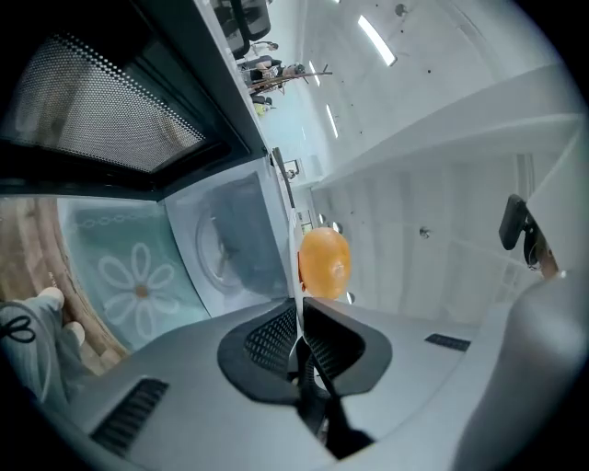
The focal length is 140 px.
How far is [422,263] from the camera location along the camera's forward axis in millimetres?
2381

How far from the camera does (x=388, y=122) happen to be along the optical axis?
2157 millimetres

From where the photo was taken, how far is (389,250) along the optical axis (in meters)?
3.485

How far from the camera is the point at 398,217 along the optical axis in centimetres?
288.4

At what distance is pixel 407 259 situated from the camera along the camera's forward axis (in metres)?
2.863

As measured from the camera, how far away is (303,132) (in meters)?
4.185

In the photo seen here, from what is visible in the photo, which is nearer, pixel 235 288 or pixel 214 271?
pixel 214 271

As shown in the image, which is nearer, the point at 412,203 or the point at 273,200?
the point at 273,200

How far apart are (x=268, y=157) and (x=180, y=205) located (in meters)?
0.195

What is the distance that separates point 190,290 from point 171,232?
13.1cm

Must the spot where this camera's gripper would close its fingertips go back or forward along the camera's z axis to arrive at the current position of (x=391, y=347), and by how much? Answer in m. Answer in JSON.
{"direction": "back", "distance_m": 0.067}

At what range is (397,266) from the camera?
10.714 ft

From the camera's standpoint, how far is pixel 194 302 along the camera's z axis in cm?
24.7

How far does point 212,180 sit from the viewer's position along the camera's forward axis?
0.205 m

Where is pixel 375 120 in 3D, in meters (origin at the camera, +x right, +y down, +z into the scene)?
(1.883, -2.632, 2.461)

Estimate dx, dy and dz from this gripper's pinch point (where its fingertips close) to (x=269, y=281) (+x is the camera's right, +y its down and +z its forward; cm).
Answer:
(-9.0, 9.9, 29.9)

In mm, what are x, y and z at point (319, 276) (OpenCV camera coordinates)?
(25, 47, 140)

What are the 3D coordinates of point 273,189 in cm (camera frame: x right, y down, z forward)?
(-3.5, -6.6, 21.2)

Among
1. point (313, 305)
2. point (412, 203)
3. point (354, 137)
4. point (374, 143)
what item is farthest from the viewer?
point (354, 137)

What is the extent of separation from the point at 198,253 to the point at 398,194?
12.054ft

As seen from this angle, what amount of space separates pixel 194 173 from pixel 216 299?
10.23 inches

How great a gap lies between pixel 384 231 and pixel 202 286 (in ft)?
14.067

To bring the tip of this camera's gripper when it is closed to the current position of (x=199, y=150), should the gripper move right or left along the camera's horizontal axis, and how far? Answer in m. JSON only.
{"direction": "left", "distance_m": 0.128}

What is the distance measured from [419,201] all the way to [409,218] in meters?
0.459

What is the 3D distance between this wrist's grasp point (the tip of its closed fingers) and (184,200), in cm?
27.2

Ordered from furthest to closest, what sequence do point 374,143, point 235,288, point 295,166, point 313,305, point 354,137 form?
1. point 295,166
2. point 354,137
3. point 374,143
4. point 235,288
5. point 313,305
